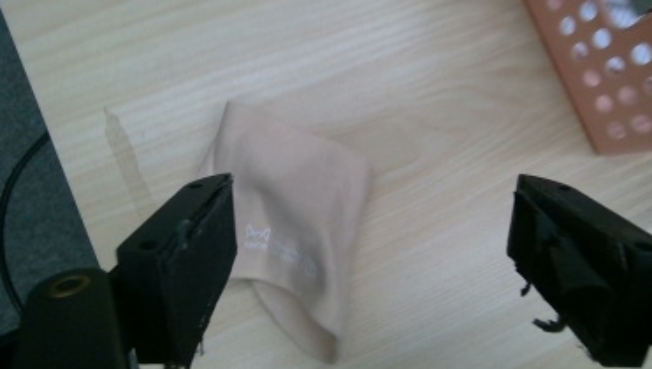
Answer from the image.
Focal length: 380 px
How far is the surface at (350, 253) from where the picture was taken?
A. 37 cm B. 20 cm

B.

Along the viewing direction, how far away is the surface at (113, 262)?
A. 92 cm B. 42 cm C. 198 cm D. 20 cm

D.

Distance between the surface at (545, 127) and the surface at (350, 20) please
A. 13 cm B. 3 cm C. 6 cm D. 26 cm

A.

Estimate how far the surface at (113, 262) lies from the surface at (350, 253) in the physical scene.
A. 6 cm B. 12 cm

B.

